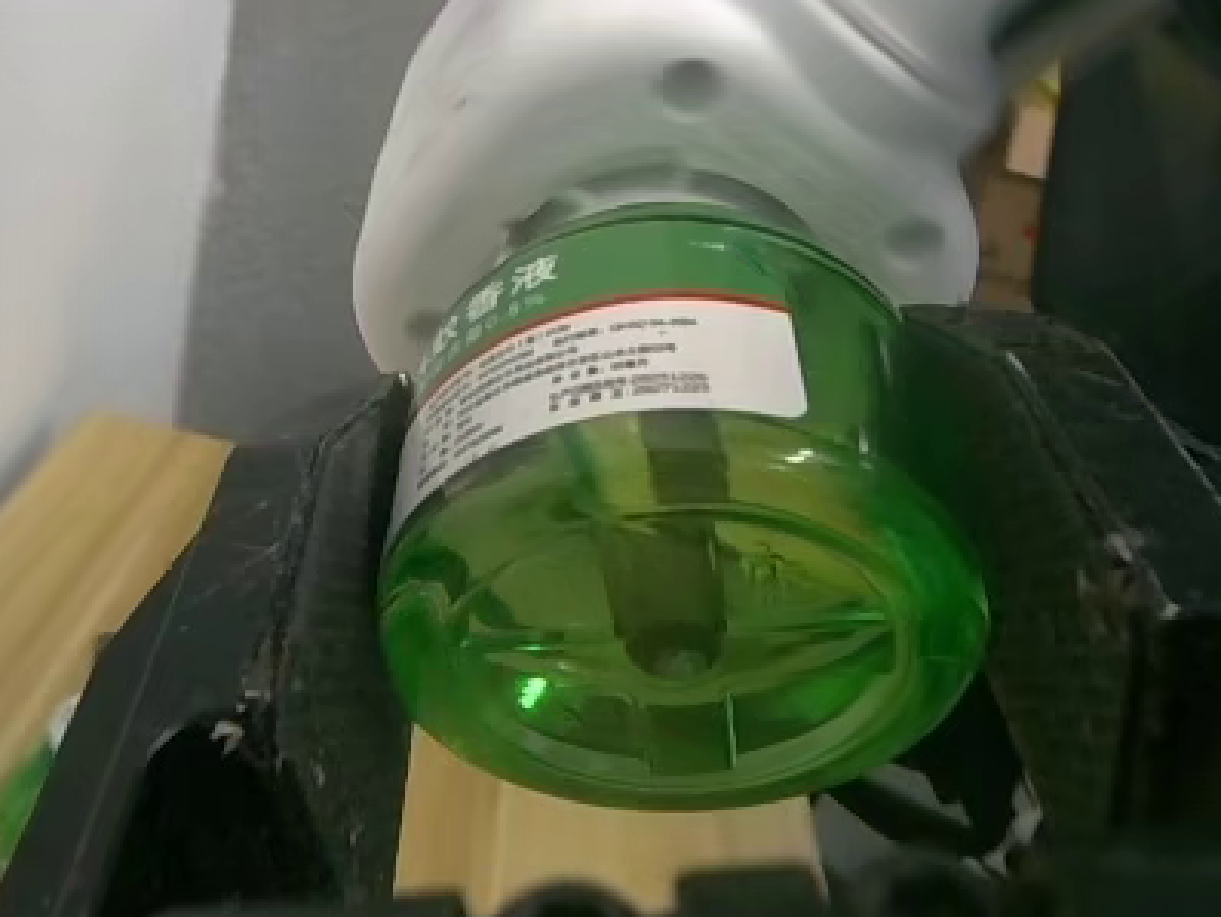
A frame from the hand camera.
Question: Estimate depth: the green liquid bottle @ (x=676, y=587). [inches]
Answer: ~3.3 in

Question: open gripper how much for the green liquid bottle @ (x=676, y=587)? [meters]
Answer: ~0.037 m

